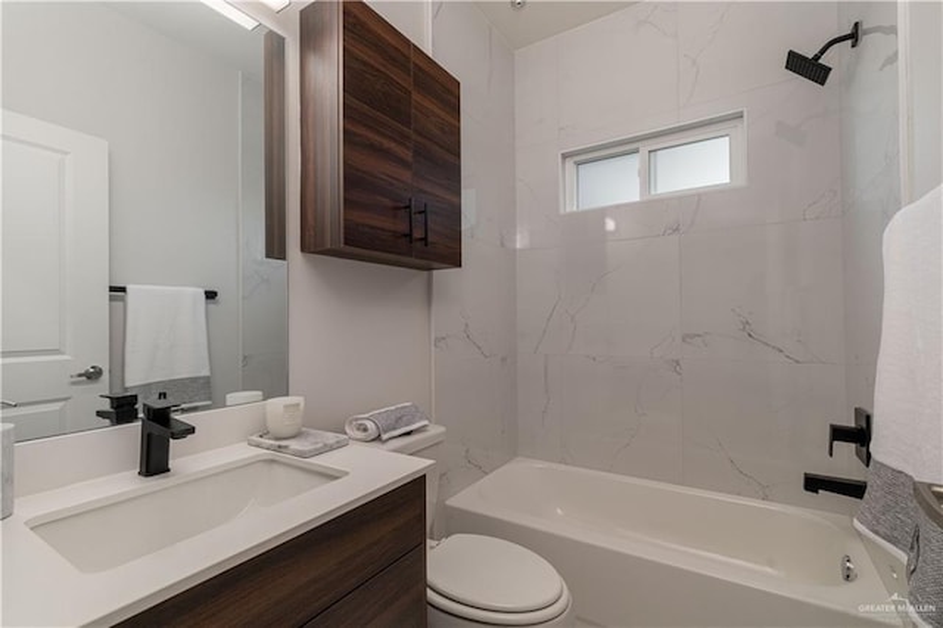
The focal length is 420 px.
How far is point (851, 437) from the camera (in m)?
1.363
